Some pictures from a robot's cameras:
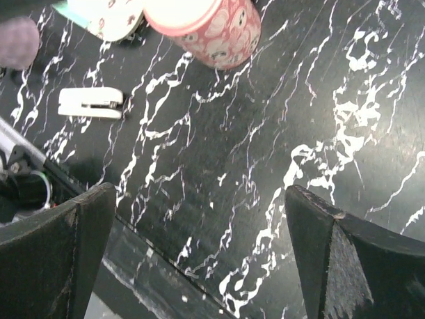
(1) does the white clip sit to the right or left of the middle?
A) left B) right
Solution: A
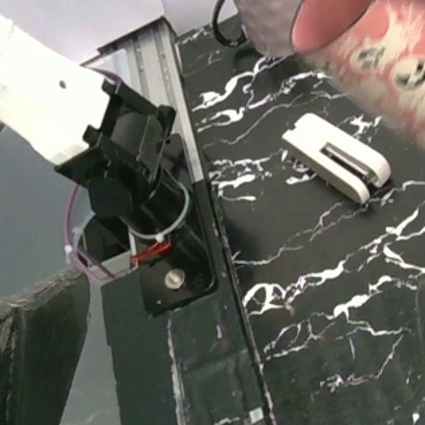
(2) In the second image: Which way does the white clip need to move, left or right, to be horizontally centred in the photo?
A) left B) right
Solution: A
